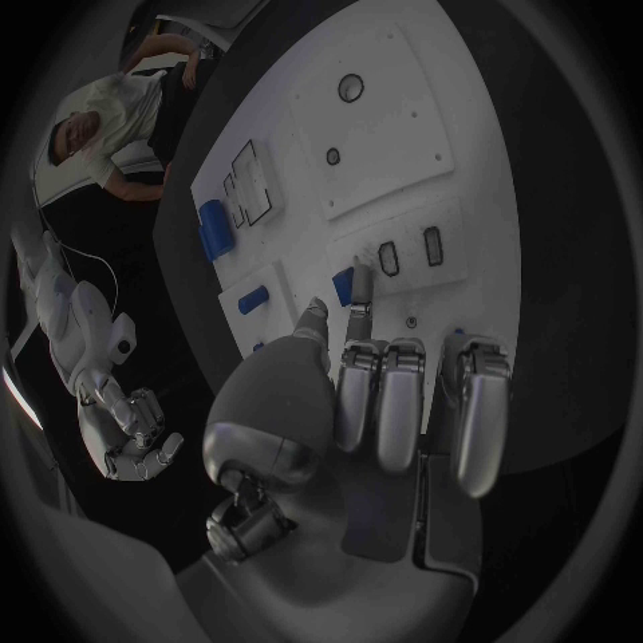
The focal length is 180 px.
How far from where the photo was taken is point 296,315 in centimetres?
21.9

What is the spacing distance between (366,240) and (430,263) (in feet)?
0.176

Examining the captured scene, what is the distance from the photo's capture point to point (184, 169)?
23.6 cm

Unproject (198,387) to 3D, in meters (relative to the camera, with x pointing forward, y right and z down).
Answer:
(1.087, -0.886, 0.368)

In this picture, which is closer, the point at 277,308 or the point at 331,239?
the point at 331,239

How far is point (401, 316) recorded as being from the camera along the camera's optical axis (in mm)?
162

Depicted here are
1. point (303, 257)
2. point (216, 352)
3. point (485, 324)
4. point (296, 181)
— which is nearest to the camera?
point (485, 324)

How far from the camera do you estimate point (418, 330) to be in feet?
0.519

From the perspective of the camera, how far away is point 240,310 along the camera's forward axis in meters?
0.191

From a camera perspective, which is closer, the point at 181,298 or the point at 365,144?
the point at 365,144

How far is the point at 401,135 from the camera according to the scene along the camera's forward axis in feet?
0.325

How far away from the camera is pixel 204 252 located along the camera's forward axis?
281 millimetres

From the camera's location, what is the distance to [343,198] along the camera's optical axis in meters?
0.138

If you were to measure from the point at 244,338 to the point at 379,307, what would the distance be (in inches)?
8.29

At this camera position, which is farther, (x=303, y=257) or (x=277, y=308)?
(x=277, y=308)

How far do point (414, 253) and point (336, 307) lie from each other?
0.090 meters

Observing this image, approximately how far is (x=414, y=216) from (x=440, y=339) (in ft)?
0.300

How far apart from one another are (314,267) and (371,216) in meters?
0.072

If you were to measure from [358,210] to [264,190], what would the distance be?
9.3cm

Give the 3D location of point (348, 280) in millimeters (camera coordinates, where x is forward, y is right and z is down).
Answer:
(144, 19, -27)

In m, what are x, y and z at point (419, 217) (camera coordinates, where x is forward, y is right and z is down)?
(0.117, 0.070, -0.062)

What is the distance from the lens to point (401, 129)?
97mm

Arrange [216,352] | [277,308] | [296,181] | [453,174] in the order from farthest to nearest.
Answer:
[216,352] > [277,308] > [296,181] > [453,174]
